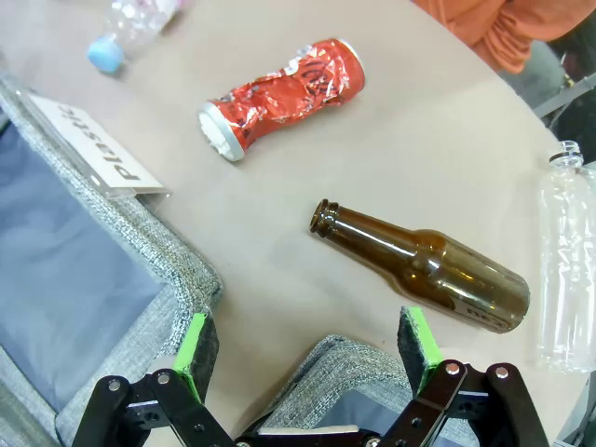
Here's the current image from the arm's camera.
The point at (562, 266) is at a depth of 30.1 centimeters.
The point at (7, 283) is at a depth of 21.0 centimeters.
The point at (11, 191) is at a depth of 22.1 centimeters.
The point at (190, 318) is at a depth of 14.8 centimeters.
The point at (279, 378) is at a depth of 24.4 centimeters.
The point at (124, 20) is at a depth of 23.0 centimeters.
